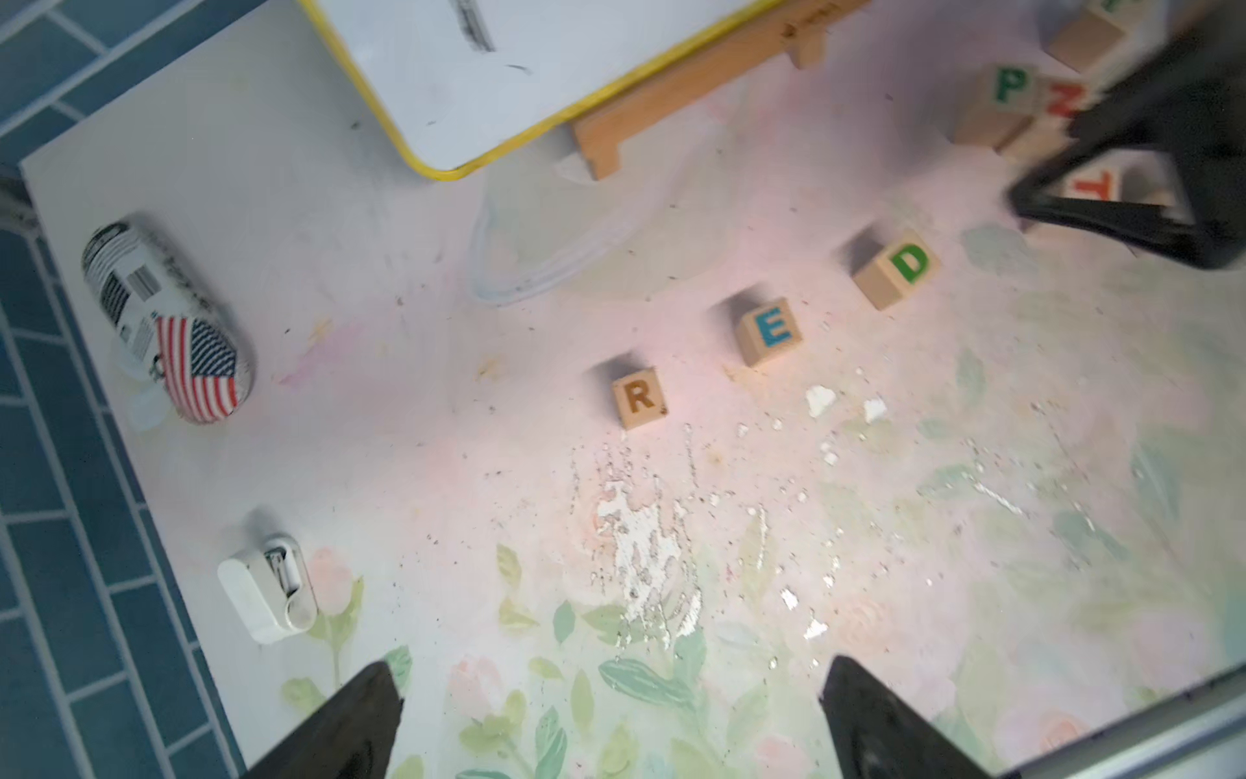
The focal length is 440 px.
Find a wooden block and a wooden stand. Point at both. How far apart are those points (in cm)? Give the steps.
Wooden block: pixel (638, 391), depth ~ 27.7 cm
Wooden stand: pixel (789, 28), depth ~ 25.1 cm
Difference across the image ~ 21.2 cm
Depth difference = 27.7 - 25.1 = 2.6 cm
Total distance = sqrt(difference across the image**2 + depth difference**2) = sqrt(21.2**2 + 2.6**2) = 21.4 cm
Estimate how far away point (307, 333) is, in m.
0.33
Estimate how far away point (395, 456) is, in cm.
32.0
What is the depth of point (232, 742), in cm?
35.6
